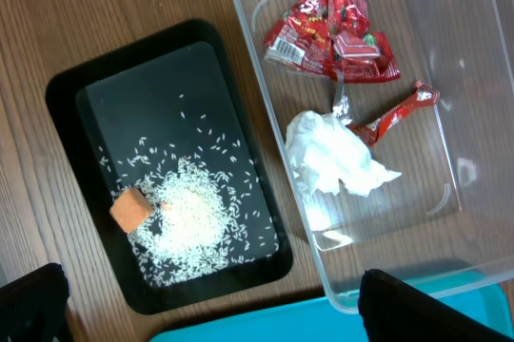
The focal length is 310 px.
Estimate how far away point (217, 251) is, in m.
0.353
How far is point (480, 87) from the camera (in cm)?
30.7
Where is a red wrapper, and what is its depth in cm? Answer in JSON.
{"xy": [424, 98], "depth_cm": 29.7}
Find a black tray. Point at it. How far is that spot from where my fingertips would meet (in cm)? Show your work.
Where the fingertips would meet: pixel (211, 281), depth ≈ 9.5 cm
Black tray: pixel (125, 107), depth ≈ 33.9 cm
Forward = object depth - fingertip depth = 33.9 - 9.5 = 24.4 cm
Right of the fingertips ≈ -9.7 cm
Down from the fingertips ≈ -10.4 cm
Total distance = √(forward² + right² + down²) = √(24.4² + (-9.7)² + (-10.4)²) = 28.2 cm
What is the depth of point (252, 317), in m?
0.360
